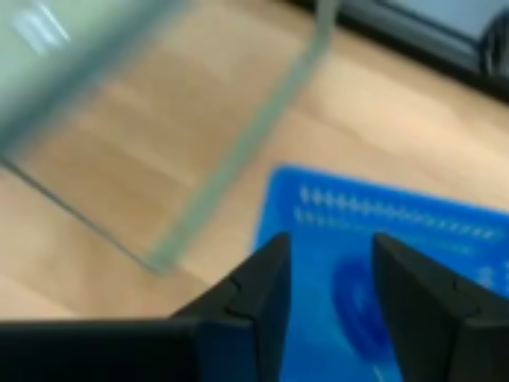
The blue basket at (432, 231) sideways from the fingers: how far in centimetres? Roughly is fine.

right 7

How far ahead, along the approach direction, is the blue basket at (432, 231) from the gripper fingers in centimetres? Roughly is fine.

9

